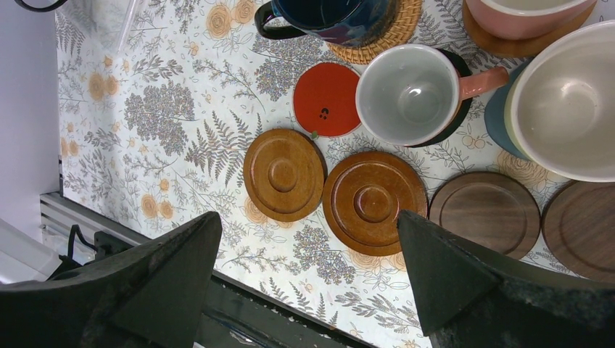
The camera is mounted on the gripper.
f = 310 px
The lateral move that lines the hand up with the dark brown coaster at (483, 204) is 15.5 centimeters right.
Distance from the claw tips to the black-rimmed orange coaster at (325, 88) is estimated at 21.6 centimeters.
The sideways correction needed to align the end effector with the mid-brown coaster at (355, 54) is 4.5 centimeters right.
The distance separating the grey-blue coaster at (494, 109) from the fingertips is 21.2 centimeters.
